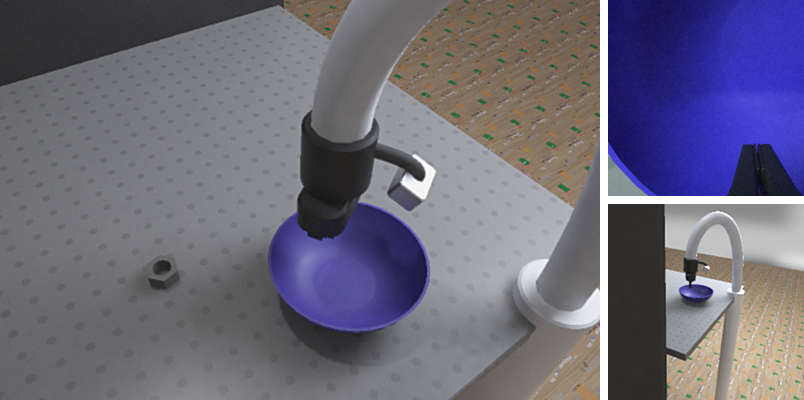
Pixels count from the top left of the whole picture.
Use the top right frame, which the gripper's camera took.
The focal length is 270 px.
The distance of the bowl located at (777, 63) from pixel (728, 149) is about 5.4 centimeters.
The range from the camera to the bowl located at (777, 63) is 13.7 centimeters.
From where the picture was taken, pixel (631, 126) is about 12.3 centimeters away.
